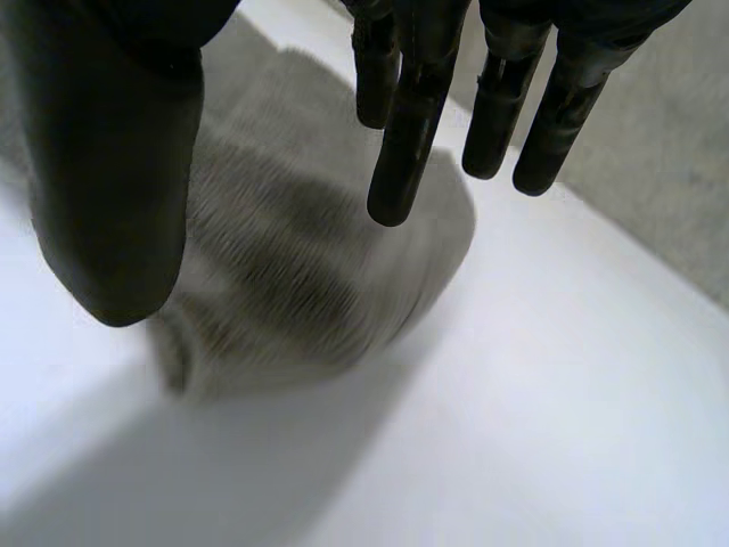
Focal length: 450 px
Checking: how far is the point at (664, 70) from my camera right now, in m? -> It's about 0.559m away.
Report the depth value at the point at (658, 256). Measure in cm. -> 63.4cm from the camera.
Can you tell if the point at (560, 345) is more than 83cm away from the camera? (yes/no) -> no
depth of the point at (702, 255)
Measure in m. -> Approximately 0.606m.
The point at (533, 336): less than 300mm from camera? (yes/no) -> no
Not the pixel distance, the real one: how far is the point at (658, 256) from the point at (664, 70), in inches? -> About 9.8in apart.
